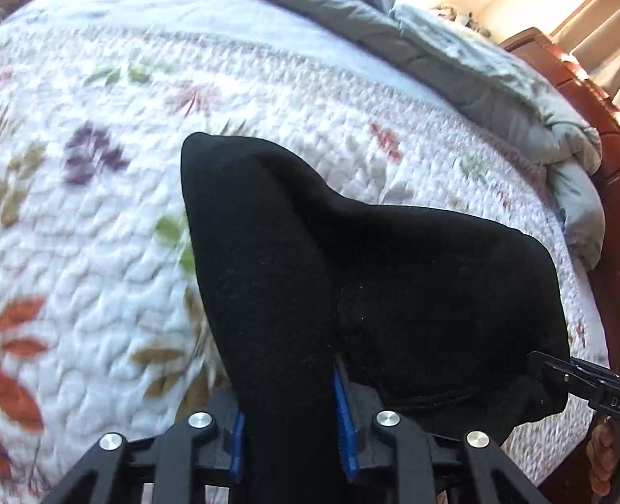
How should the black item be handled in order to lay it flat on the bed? Hold it by opposite edges and spread it gently.
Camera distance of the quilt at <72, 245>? It's about 6.4 in away.
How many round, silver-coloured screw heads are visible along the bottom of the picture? Four screw heads.
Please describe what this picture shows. A robotic gripper is holding a piece of black fabric above a bed covered with a white, floral-patterned quilt, while a second gripper holds the fabric at the right.
